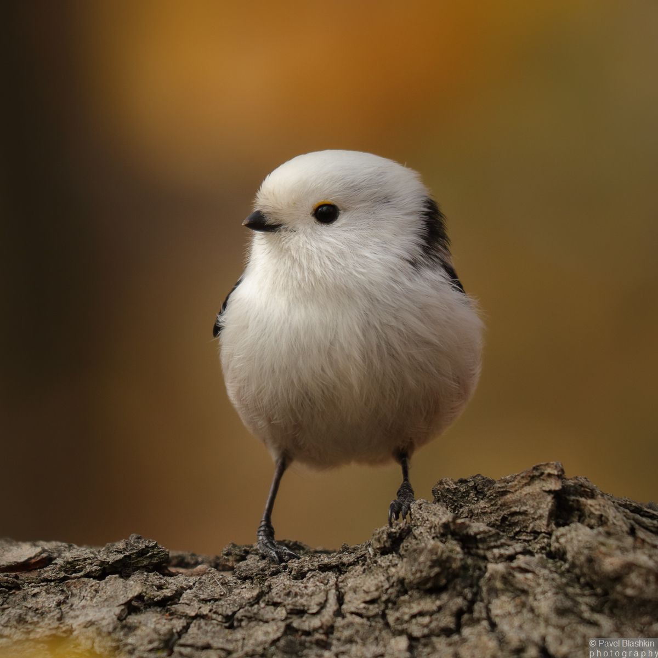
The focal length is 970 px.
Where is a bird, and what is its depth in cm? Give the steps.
Position in the image: (347, 321)
Edges: (295, 558), (354, 153)
Apparent size = √((354 - 295)² + (558 - 153)²) = 409 px
Actual size ≈ 7.5 cm
Distance = focal length × actual size / apparent size = 970 × 7.5 / 409 = 17.8 cm
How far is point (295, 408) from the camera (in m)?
0.177
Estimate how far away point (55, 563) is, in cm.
15.8
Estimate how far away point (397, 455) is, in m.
0.193
